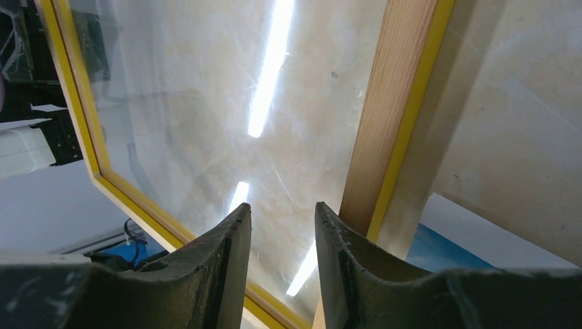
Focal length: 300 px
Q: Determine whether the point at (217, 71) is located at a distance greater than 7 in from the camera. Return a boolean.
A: true
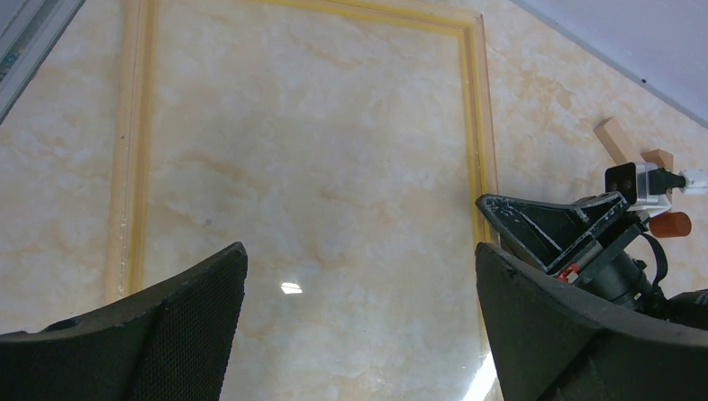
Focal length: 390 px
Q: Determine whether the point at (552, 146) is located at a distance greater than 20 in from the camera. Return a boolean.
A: false
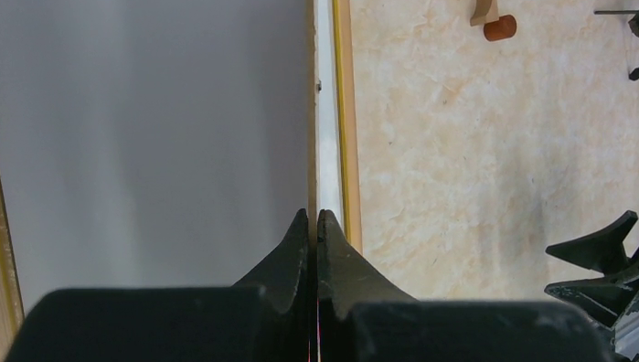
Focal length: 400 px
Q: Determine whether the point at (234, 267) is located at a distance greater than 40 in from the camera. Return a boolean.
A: false
